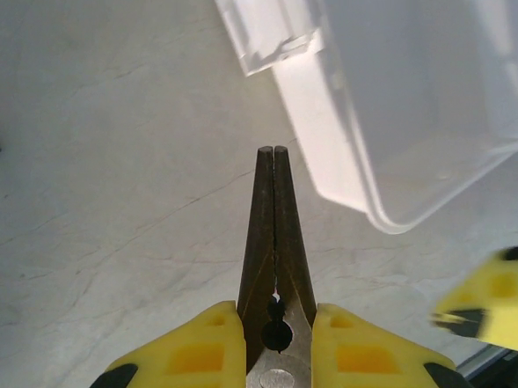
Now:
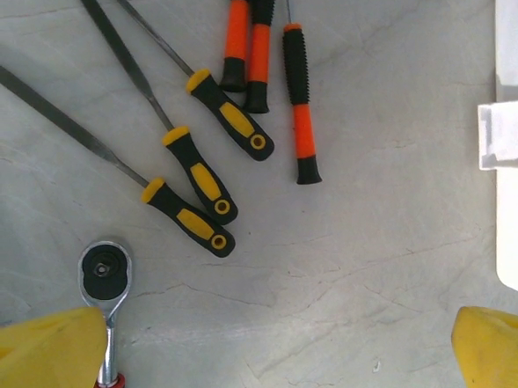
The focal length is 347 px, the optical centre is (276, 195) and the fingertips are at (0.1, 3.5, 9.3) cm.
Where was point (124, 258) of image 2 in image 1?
out of view
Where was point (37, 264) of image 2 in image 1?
out of view
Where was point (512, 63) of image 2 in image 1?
out of view
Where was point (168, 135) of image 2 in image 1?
out of view
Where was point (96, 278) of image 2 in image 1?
out of view
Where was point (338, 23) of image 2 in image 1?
out of view
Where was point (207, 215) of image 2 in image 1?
out of view
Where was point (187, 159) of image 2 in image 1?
out of view
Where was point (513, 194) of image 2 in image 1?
[294, 95]
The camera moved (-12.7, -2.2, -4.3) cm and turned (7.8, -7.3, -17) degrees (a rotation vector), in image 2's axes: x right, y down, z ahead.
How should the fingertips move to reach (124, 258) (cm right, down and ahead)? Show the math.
In image 1: out of view, so can't triangulate
Estimated depth: about 18.8 cm
Right of the camera = (x - centre x) * depth / focal length = (124 - 276) * 18.8 / 347 = -8.2 cm
Down from the camera = (y - centre y) * depth / focal length = (258 - 195) * 18.8 / 347 = 3.4 cm
Offset = (right, down, depth) - fingertips = (-8.2, 3.4, 18.8) - (0.1, 3.5, 9.3) = (-8.3, -0.1, 9.5) cm
Between the fingers? no
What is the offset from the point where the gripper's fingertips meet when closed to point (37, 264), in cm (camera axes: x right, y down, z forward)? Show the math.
In image 1: out of view, so can't triangulate
Estimated depth: about 18.7 cm
Right of the camera: about -13.1 cm
Down from the camera: about 3.8 cm
Offset = (right, down, depth) - fingertips = (-13.1, 3.8, 18.7) - (0.1, 3.5, 9.3) = (-13.2, 0.3, 9.4) cm
Between the fingers? no
